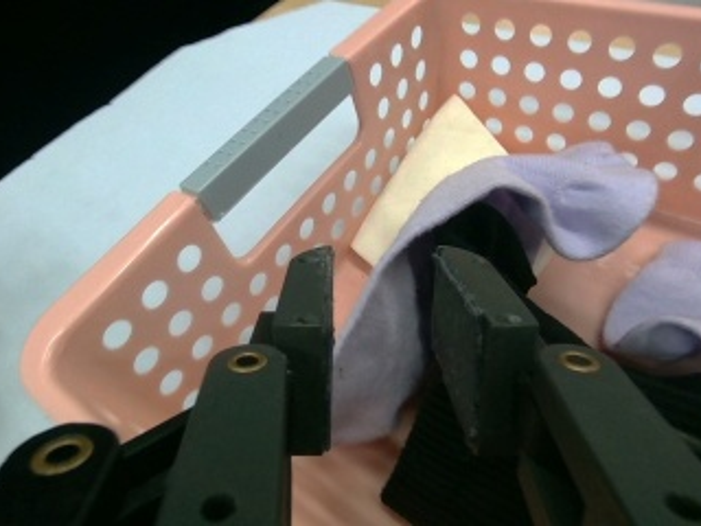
At which pixel can you see a black sock, and how far away, in centimeters? [480, 231], 15.4 cm
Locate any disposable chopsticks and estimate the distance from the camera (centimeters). I can't see the disposable chopsticks here.
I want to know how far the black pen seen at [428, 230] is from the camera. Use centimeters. I don't see the black pen anywhere in the frame.
Need the closer of the spot at [349, 110] and the spot at [575, 246] to the camera. the spot at [575, 246]
